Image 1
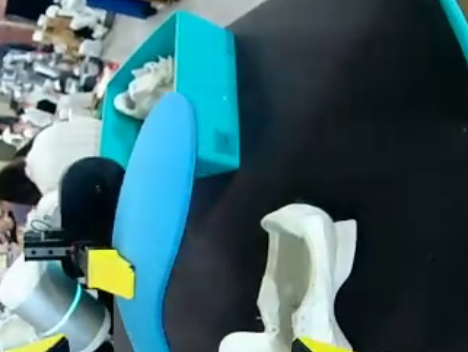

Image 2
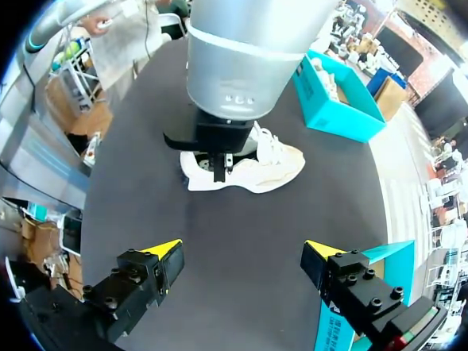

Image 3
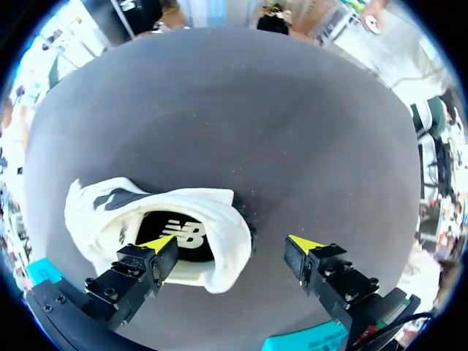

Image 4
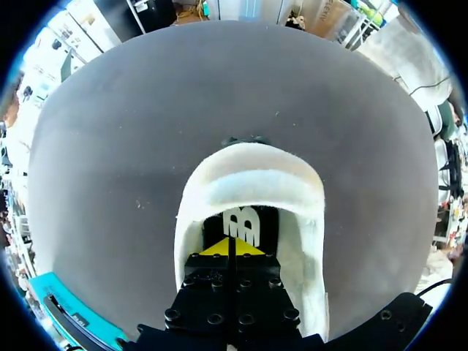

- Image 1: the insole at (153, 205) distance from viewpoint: 169 mm
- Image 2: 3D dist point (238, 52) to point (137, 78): 655 mm
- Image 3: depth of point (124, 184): 176 mm
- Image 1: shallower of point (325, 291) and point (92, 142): Point (325, 291)
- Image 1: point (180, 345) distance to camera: 604 mm
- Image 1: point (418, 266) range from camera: 304 mm
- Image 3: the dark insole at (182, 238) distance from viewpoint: 150 mm
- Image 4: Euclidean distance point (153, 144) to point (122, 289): 225 mm
